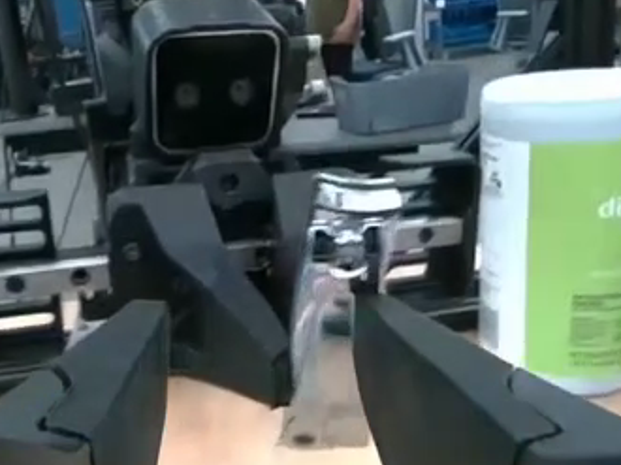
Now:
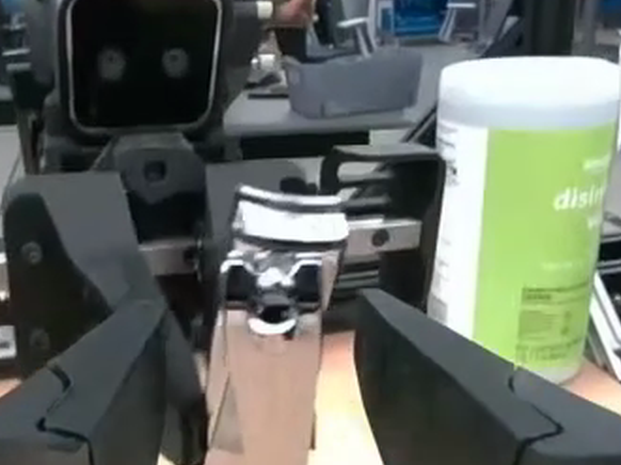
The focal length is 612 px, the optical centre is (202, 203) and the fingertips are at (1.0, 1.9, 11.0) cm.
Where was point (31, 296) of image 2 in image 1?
[128, 290]
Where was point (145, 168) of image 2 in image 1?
[221, 180]
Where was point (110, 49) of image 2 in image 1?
[185, 83]
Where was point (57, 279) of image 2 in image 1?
[149, 275]
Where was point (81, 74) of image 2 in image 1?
[162, 105]
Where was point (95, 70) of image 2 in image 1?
[172, 101]
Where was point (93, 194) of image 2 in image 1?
[182, 202]
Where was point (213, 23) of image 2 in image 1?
[272, 56]
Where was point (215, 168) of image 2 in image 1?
[280, 177]
